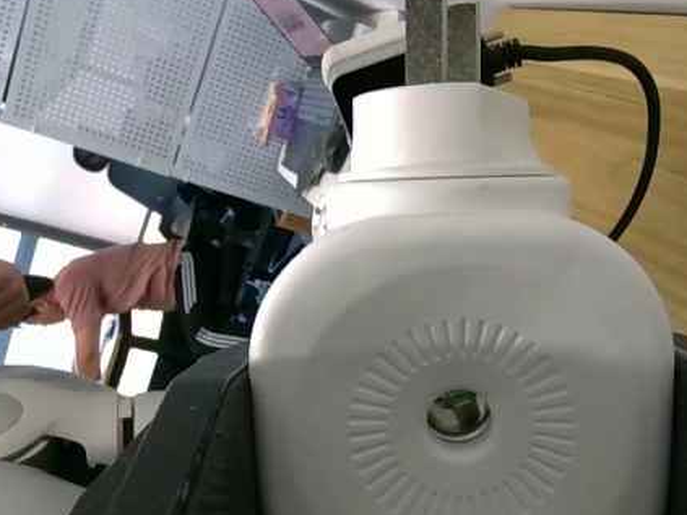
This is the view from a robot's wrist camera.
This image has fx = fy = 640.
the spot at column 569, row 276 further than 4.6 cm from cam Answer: yes
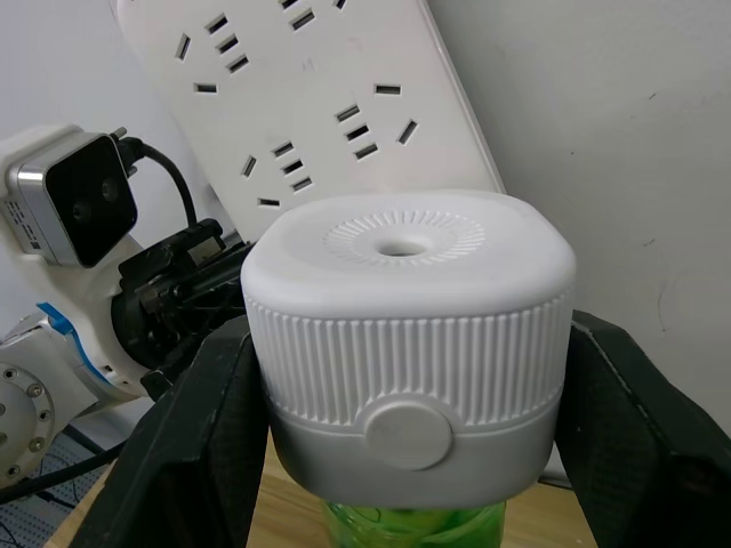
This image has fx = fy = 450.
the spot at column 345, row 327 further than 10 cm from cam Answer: no
